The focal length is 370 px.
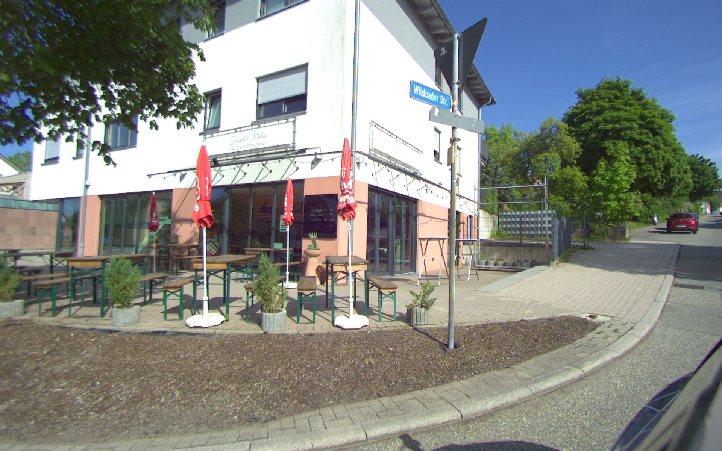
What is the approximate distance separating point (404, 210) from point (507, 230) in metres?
14.8

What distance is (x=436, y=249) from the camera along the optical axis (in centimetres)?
1429

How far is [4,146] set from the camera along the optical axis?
549cm

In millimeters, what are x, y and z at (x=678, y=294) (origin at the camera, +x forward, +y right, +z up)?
(6836, 5910, -1284)

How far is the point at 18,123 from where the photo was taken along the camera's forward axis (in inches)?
208

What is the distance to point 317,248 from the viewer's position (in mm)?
8507

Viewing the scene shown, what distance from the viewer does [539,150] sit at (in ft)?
84.3

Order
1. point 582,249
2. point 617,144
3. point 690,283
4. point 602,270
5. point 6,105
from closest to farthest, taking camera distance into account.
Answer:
point 6,105, point 690,283, point 602,270, point 582,249, point 617,144

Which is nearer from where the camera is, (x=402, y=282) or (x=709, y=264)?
(x=402, y=282)

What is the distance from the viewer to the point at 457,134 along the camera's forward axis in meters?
4.17

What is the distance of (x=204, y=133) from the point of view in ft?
37.2

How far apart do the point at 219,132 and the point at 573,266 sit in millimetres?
10881

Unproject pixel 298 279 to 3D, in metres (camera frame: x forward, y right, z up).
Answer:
(9.12, -1.41, -1.37)

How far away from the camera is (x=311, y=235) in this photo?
868 centimetres

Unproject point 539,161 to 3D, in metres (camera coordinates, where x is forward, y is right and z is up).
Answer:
(24.52, 12.06, 3.75)

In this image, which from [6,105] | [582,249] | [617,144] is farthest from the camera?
[617,144]

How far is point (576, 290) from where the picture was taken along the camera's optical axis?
7104 mm

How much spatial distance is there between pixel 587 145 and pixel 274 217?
84.5 feet

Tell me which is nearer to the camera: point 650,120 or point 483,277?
point 483,277

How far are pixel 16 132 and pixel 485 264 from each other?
14.0 meters

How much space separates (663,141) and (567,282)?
23.9 metres

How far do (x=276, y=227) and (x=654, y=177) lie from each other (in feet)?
87.3

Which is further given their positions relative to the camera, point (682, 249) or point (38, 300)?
point (682, 249)
